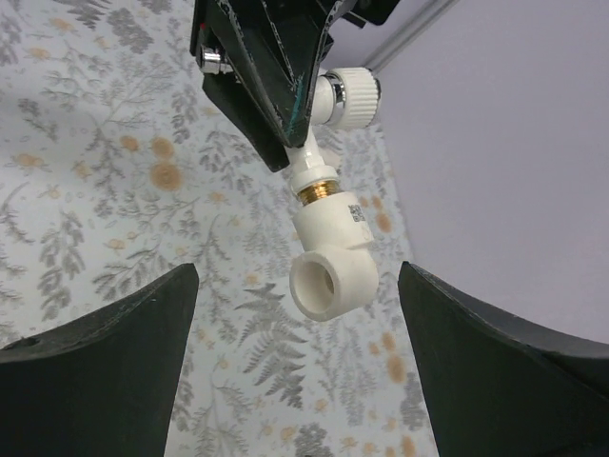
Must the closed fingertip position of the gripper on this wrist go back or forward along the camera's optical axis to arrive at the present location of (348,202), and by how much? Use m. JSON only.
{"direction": "forward", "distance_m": 0.048}

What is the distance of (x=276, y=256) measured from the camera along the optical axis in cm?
51.0

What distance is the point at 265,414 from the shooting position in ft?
1.361

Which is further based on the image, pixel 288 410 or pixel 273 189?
pixel 273 189

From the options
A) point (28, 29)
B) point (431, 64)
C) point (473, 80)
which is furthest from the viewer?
point (431, 64)

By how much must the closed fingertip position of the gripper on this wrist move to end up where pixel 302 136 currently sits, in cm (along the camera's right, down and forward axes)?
(0.2, -6.7, 5.0)

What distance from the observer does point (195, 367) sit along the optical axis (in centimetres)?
38.8

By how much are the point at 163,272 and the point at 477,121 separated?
57.2 cm

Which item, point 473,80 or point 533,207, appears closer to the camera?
point 533,207

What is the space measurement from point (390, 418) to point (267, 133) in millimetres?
466

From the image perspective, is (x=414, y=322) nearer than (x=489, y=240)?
Yes

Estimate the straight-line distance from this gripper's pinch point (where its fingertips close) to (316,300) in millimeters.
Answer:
47

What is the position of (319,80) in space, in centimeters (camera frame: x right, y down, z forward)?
(1.0, -8.9, 22.1)

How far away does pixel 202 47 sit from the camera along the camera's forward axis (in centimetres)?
21.3

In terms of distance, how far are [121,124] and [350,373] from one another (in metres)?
0.435

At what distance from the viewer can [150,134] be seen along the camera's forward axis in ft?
1.507

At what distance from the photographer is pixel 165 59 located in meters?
0.519

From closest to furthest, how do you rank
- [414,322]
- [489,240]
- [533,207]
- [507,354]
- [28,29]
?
[507,354] → [414,322] → [28,29] → [533,207] → [489,240]

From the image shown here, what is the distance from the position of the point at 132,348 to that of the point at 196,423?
12.80 inches

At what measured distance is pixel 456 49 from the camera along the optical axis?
0.701 metres

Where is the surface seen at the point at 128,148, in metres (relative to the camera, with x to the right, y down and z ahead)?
(-0.204, -0.096, 0.434)

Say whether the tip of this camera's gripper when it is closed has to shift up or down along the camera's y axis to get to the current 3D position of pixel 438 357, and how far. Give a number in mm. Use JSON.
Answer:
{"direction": "down", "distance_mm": 21}

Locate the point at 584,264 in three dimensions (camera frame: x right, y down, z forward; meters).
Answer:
(0.384, 0.047, 0.502)

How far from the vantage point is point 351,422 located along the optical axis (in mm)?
482

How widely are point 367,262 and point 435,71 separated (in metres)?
0.677

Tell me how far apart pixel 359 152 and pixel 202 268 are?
427 millimetres

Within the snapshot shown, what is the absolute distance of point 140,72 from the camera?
484 millimetres
